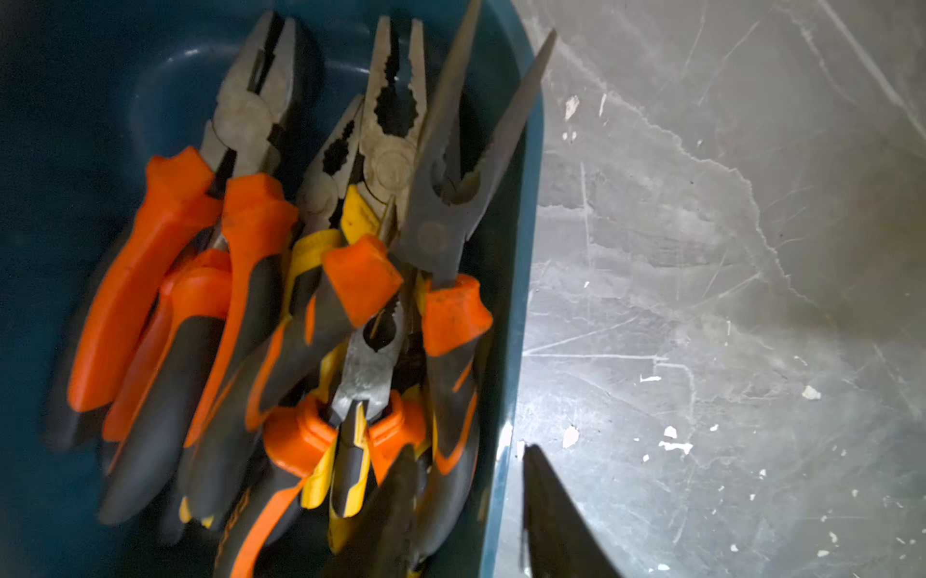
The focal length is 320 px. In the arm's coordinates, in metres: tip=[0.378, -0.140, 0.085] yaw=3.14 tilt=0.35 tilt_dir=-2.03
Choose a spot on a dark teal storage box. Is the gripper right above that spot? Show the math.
Dark teal storage box: at (114, 71)
Going straight down, the gripper lands at: (463, 448)
Error right in the picture: about -0.119 m
Error up in the picture: about 0.116 m
Picture right, in the arm's axes = (cos(yaw), sin(yaw)) = (cos(3.14), sin(3.14)) = (-1.000, 0.002)
Picture up, in the arm's axes = (-sin(yaw), cos(yaw)) = (-0.002, -1.000)
Move = error right * picture right + error up * picture up = -0.119 * (-1.000, 0.002) + 0.116 * (-0.002, -1.000) = (0.119, -0.116) m
Goal = tip + move = (0.378, -0.140) + (0.119, -0.116) = (0.497, -0.256) m
Length of the move = sqrt(0.119^2 + (-0.116)^2) = 0.166 m
Lined up (within 0.02 m)? 0.166 >= 0.02, so no
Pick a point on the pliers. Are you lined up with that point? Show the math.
Pliers: at (226, 308)
Going straight down, the gripper lands at: (463, 448)
Error right in the picture: about -0.080 m
Error up in the picture: about 0.037 m
Picture right, in the arm's axes = (cos(yaw), sin(yaw)) = (cos(3.14), sin(3.14)) = (-1.000, 0.002)
Picture up, in the arm's axes = (-sin(yaw), cos(yaw)) = (-0.002, -1.000)
Move = error right * picture right + error up * picture up = -0.080 * (-1.000, 0.002) + 0.037 * (-0.002, -1.000) = (0.080, -0.037) m
Goal = tip + move = (0.378, -0.140) + (0.080, -0.037) = (0.458, -0.177) m
Length of the move = sqrt(0.080^2 + (-0.037)^2) = 0.088 m
Lined up (within 0.02 m)? 0.088 >= 0.02, so no
